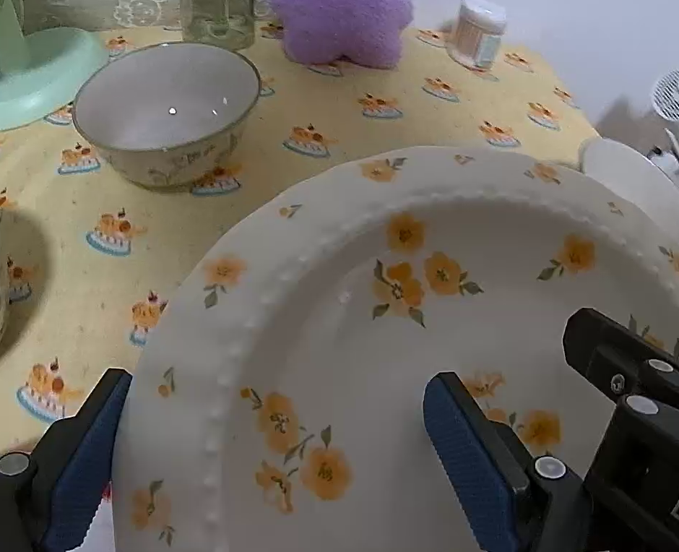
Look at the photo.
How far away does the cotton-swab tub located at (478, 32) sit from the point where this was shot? ~410 millimetres
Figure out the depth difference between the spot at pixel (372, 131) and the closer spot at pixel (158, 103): ~65 millimetres
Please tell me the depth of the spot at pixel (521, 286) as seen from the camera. ~148 millimetres
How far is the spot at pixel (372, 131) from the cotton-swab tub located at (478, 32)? ~193 millimetres
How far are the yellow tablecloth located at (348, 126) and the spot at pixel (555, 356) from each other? ~272 millimetres
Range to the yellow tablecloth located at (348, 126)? ~358 millimetres
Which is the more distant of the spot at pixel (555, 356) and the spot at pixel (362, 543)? the spot at pixel (555, 356)
